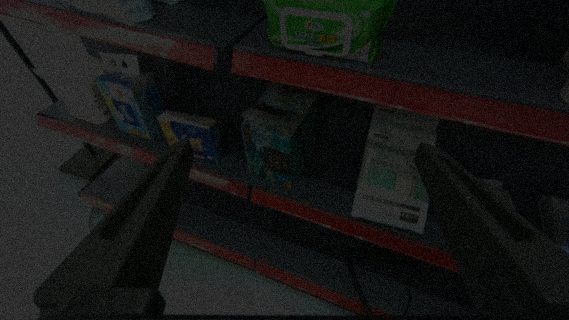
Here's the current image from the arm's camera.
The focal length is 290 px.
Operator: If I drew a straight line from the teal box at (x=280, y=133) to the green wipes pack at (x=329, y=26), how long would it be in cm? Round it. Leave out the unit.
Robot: 27
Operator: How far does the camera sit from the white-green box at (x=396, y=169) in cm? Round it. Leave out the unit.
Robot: 70
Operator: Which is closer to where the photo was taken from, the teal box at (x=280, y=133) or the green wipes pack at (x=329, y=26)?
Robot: green wipes pack
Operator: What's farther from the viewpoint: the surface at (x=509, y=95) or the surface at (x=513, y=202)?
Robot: surface at (x=513, y=202)
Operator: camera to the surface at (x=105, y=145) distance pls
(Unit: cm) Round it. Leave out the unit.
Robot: 88
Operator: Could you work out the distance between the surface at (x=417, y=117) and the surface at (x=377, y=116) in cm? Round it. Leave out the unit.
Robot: 10
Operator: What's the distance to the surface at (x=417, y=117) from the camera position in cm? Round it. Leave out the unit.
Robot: 72
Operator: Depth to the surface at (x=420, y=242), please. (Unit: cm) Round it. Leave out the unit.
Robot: 67
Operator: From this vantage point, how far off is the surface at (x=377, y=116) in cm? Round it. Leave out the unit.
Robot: 74
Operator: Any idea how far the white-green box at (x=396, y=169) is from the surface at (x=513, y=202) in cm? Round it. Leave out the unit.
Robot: 33
